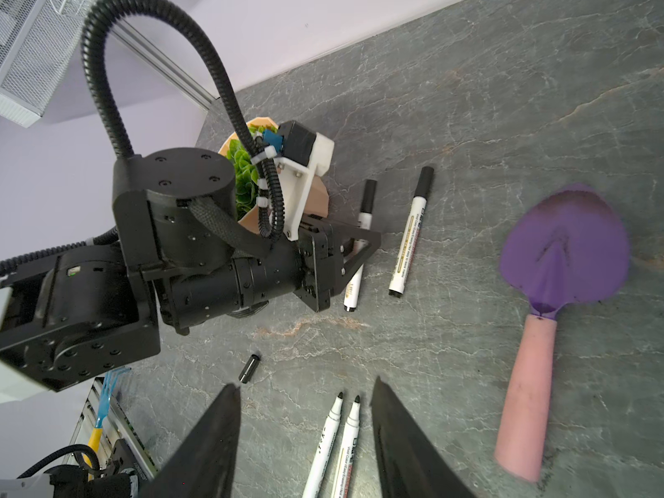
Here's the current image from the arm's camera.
- First claim: the pen cap at <426, 175> is nearer the camera than the pink-handled purple scoop at <565, 256>. Second claim: the pink-handled purple scoop at <565, 256> is nearer the camera than the pen cap at <426, 175>. Which is true, the second claim or the first claim?
- the second claim
- Starting at the pink-handled purple scoop at <565, 256> in the picture, which direction, right or left, leads horizontally to the pen cap at <426, 175>?
- left
- A scanner reads this picture one horizontal line at a time, beginning with the top line. Which of the pink handle at <523, 422> or the pink-handled purple scoop at <565, 256> does it reach first?
- the pink-handled purple scoop
- Mirror the photo across its vertical centre line. From the pink-handled purple scoop at <565, 256>, which way is the pen cap at <426, 175> now, left or right?
- right
